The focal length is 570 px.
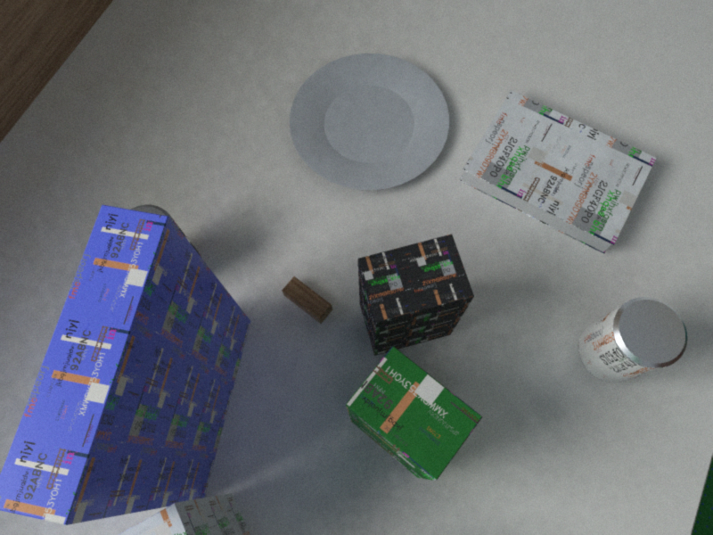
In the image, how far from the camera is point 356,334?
69.4cm

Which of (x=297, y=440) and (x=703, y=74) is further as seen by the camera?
(x=703, y=74)

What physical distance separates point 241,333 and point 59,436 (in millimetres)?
315

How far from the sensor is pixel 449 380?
674 mm

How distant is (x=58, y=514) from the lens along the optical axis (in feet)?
1.135

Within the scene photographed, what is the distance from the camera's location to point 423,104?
0.790m

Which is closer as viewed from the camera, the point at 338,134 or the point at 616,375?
the point at 616,375

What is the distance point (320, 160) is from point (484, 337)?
0.312 metres

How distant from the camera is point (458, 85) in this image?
812 millimetres

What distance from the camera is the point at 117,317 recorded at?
1.268 feet

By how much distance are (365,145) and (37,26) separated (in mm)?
471

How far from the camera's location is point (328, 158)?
30.11 inches

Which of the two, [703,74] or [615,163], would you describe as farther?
[703,74]

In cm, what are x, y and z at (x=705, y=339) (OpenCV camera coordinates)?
(41.8, 8.6, 68.4)

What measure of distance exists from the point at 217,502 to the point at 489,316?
0.371 meters

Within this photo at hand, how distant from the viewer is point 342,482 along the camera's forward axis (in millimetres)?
638

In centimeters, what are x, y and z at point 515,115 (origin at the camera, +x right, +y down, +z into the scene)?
(21.1, -20.2, 75.8)
